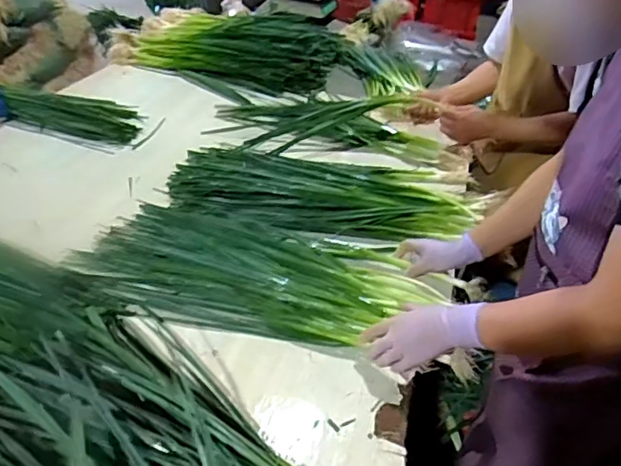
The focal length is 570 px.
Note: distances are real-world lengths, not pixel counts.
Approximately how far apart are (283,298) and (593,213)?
49.5 cm

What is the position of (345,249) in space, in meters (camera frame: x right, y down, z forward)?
(0.075, 0.034, 1.191)

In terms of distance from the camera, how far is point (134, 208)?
48.50 inches

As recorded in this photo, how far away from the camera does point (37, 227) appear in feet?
3.77

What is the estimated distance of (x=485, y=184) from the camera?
166.2 centimetres

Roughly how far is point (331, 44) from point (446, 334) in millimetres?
1730

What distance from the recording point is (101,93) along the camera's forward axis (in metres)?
1.81

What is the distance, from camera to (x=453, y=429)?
1425 millimetres

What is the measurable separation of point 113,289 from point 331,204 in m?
0.51

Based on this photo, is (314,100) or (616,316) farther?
(314,100)

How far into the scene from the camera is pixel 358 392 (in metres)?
0.89

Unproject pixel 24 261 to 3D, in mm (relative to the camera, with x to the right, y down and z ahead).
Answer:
(-508, 51, 1024)

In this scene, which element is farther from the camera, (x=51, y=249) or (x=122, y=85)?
(x=122, y=85)

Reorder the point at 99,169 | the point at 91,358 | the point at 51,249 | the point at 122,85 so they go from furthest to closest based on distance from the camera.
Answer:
the point at 122,85 > the point at 99,169 > the point at 51,249 > the point at 91,358

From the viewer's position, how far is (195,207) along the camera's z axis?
126.4 centimetres

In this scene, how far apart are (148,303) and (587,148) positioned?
72.6 cm

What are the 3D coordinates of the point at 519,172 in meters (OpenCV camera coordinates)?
(0.548, -0.160, 1.479)

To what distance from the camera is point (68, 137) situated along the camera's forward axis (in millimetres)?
1528

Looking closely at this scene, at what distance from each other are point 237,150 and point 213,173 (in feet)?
0.43

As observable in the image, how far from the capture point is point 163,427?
0.72 metres

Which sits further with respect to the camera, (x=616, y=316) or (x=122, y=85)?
(x=122, y=85)

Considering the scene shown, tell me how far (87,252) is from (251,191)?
1.241ft

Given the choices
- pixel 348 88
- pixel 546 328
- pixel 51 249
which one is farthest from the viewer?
pixel 348 88
